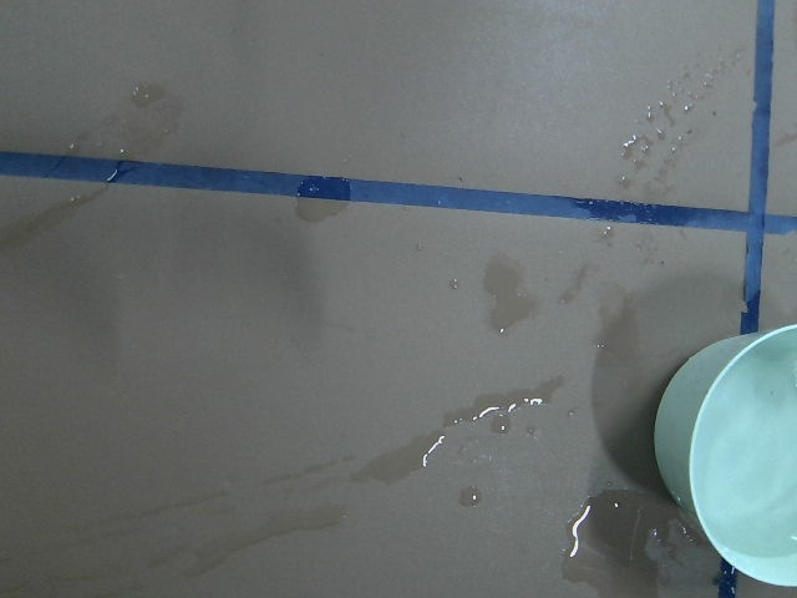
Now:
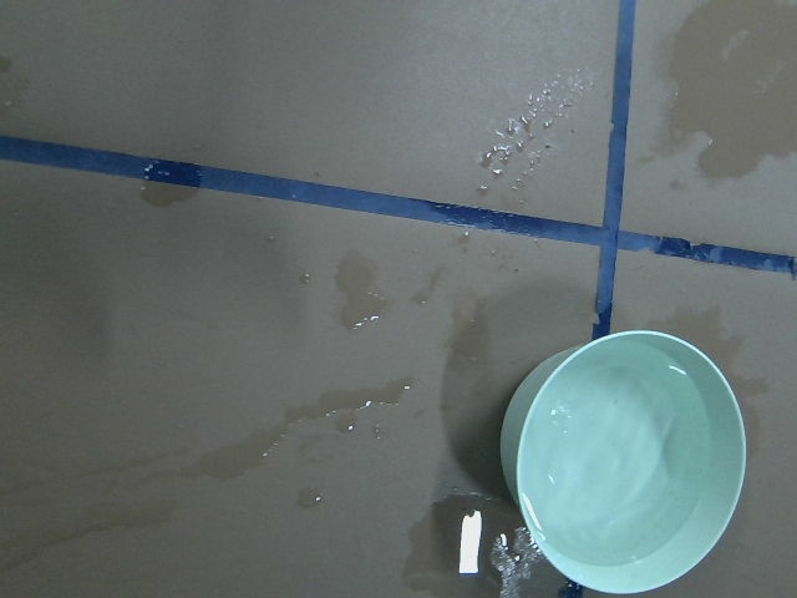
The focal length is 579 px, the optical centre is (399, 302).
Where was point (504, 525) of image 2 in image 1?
[658, 517]
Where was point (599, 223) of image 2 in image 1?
[744, 208]
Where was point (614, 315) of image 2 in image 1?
[763, 302]
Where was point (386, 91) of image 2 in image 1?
[524, 88]
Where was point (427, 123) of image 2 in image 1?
[566, 117]
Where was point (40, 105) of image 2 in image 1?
[197, 131]
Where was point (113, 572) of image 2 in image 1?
[293, 574]
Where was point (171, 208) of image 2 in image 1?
[324, 224]
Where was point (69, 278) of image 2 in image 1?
[235, 298]
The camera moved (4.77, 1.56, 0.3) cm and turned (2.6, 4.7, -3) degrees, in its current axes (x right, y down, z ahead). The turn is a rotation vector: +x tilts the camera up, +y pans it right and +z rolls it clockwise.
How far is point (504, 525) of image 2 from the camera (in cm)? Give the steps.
In image 1: (658, 517)
Lens distortion: small
Corrected for the turn = (658, 517) rotated by (-2.6, -4.7, 3) degrees = (595, 552)
Shift in x = 595 - 504 = 91 px
Pixels from centre = 595 - 399 = 196 px
Depth = (focal length * move right - pixels from centre * move ahead) / shift = (579 * 4.77 - 196 * 0.3) / 91 = (2761.83 - 58.8) / 91 = 2703.03 / 91 = 29.7 cm
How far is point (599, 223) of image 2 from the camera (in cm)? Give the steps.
In image 1: (744, 208)
Lens distortion: small
Corrected for the turn = (744, 208) rotated by (-2.6, -4.7, 3) degrees = (684, 254)
Shift in x = 684 - 599 = 85 px
Pixels from centre = 684 - 399 = 285 px
Depth = (focal length * move right - pixels from centre * move ahead) / shift = (579 * 4.77 - 285 * 0.3) / 85 = (2761.83 - 85.5) / 85 = 2676.33 / 85 = 31.5 cm
